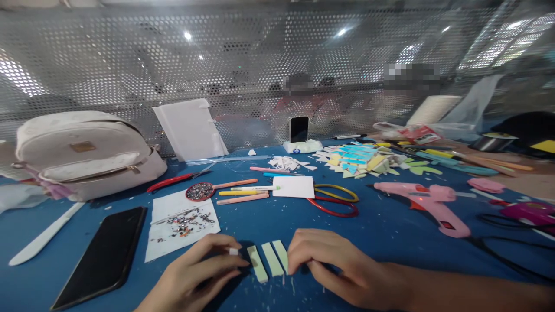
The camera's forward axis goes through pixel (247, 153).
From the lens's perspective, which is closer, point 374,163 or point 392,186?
point 392,186

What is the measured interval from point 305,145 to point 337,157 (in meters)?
0.123

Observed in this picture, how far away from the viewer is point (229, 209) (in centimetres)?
30.2

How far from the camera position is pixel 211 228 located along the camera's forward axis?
0.264m

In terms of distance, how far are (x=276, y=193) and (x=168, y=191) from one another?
29.1 centimetres

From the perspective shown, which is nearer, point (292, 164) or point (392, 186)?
point (392, 186)

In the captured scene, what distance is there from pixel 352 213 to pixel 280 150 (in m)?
0.331

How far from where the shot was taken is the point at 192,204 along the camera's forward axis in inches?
12.63

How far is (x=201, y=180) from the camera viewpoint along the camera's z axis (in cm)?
40.0

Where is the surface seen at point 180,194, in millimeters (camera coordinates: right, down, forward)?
(-173, 141, 348)

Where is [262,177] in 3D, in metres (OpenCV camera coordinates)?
(0.044, 0.093, 0.391)

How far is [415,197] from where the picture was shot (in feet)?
0.817

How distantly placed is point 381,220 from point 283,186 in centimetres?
19.2

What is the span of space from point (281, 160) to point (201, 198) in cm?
28.5

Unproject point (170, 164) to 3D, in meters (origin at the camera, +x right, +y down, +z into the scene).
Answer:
(-0.289, 0.053, 0.503)

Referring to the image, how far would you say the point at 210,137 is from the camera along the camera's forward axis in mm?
479

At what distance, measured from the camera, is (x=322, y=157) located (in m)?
0.465

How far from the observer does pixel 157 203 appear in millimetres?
328

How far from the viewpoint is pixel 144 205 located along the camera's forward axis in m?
0.331

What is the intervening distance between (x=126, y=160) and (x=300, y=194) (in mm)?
433
